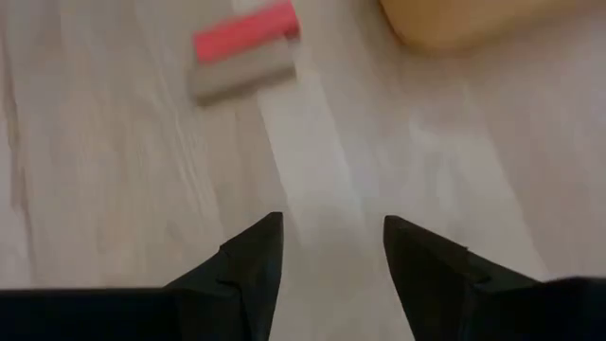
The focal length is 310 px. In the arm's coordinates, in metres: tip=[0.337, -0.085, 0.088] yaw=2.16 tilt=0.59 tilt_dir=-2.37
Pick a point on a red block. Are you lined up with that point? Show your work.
Red block: pixel (247, 31)
Going straight down, the gripper lands at: (337, 232)
Offset right in the picture ≈ -0.061 m
Offset up in the picture ≈ 0.139 m
Picture right, in the arm's axes = (cos(yaw), sin(yaw)) = (cos(2.16), sin(2.16)) = (-0.556, 0.831)
Picture up, in the arm's axes = (-sin(yaw), cos(yaw)) = (-0.831, -0.556)
Move = offset right × picture right + offset up × picture up = -0.061 × (-0.556, 0.831) + 0.139 × (-0.831, -0.556) = (-0.082, -0.128) m
New position = tip + move = (0.337, -0.085) + (-0.082, -0.128) = (0.255, -0.213) m
Length of the move = √((-0.082)² + (-0.128)²) = 0.152 m
Lined up (within 0.02 m)? 0.152 ≥ 0.02, so no
